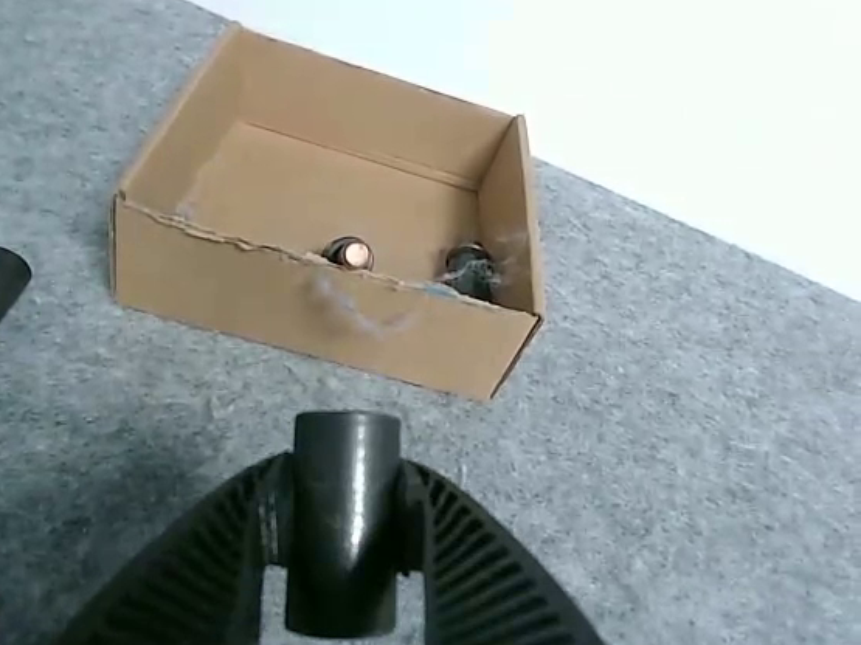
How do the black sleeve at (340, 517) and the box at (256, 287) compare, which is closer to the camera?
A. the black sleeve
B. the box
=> A. the black sleeve
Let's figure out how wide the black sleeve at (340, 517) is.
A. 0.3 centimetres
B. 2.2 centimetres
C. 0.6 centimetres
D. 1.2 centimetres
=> B. 2.2 centimetres
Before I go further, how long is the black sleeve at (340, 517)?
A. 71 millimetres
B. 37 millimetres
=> B. 37 millimetres
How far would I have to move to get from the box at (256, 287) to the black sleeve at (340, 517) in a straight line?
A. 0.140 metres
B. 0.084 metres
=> A. 0.140 metres
